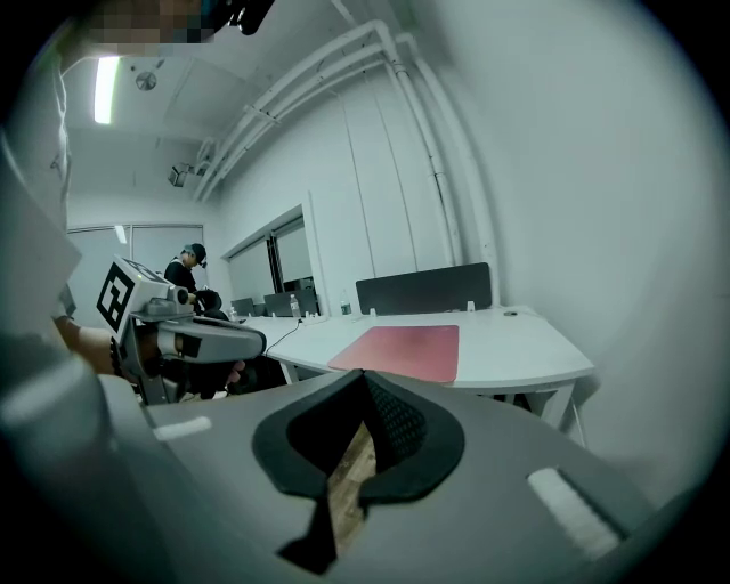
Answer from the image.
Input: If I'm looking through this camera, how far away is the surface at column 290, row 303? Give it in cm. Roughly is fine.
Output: 153 cm
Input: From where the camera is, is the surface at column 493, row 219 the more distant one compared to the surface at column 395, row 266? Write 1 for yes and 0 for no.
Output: 0
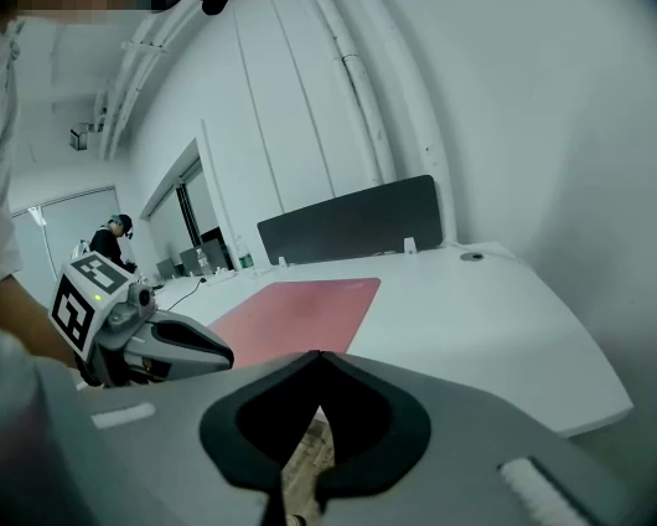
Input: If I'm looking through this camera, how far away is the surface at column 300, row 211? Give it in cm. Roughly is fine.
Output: 75 cm
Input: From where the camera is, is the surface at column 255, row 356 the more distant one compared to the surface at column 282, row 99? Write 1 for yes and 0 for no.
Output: 0
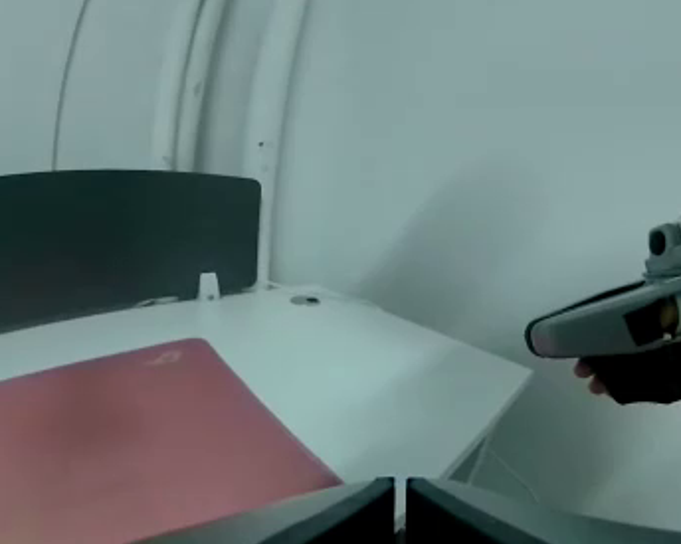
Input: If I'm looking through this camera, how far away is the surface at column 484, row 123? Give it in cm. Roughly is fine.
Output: 56 cm
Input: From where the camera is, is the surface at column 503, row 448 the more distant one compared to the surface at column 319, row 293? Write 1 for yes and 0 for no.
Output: 0
